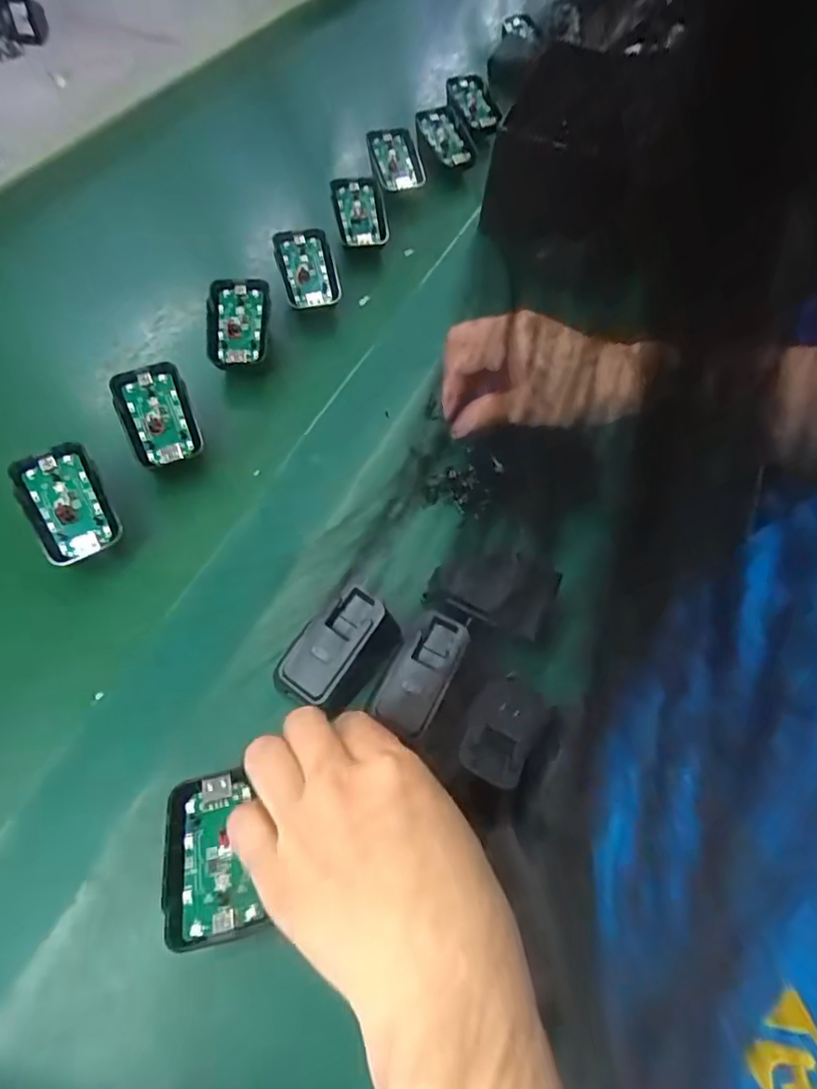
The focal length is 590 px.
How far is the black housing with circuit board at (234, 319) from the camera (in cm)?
43.7
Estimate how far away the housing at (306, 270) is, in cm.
47.3
